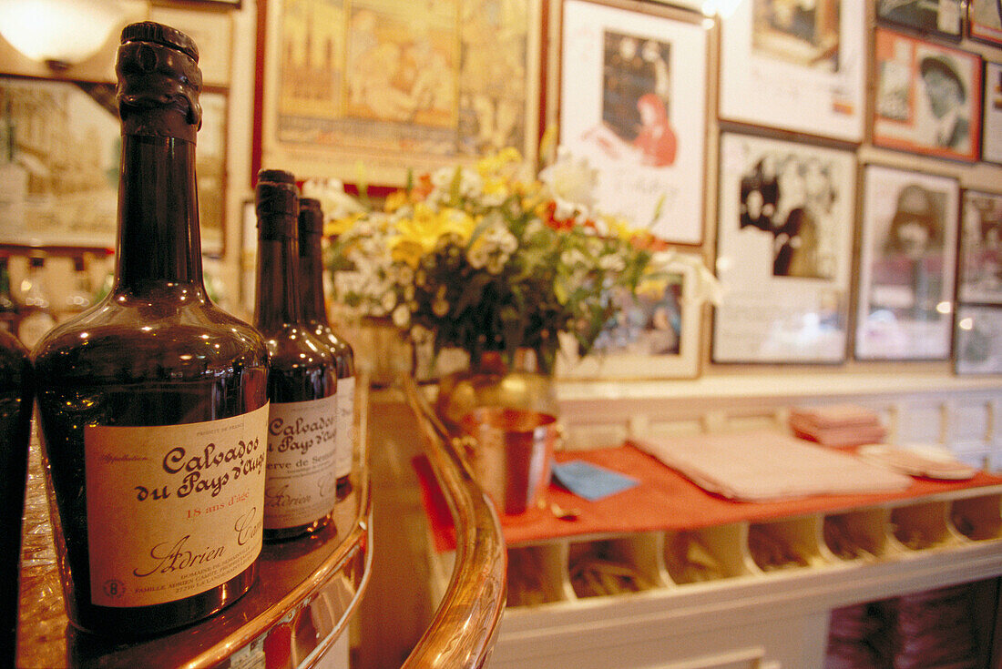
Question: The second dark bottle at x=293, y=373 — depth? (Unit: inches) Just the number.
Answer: 13.3

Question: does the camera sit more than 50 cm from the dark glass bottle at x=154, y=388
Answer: no

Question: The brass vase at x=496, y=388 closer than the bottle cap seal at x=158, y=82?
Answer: no

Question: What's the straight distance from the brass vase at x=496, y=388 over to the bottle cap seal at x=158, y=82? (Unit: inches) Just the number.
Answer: 20.0

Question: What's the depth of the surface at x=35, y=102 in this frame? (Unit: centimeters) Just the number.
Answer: 89.9

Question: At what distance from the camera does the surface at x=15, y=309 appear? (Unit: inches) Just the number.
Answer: 33.4

